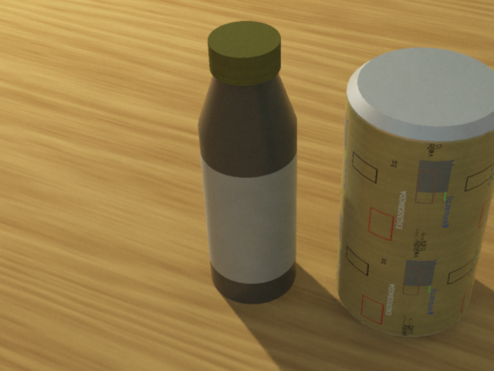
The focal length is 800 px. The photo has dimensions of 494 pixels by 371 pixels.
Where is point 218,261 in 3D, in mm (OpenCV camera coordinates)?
(-14, 37, 387)

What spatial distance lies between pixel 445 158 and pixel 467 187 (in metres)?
0.020

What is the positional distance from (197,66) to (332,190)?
164mm

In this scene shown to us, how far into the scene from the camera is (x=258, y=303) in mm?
396

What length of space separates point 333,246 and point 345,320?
0.051 meters

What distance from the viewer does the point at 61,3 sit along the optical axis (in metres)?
0.651

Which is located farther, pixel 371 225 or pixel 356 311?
pixel 356 311

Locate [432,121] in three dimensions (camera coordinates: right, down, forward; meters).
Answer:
(0.070, -0.024, 0.301)

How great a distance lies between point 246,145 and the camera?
333 millimetres

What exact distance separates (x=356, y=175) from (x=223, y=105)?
6.3 cm

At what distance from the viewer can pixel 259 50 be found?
1.040ft

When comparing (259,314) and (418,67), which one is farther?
(259,314)

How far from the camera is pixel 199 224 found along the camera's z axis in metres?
0.442

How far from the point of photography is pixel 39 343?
0.381m

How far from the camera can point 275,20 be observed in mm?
617

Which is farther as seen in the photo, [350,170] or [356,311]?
[356,311]

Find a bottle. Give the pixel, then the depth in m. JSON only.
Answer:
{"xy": [248, 165], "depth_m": 0.339}

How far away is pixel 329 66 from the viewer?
1.847 feet
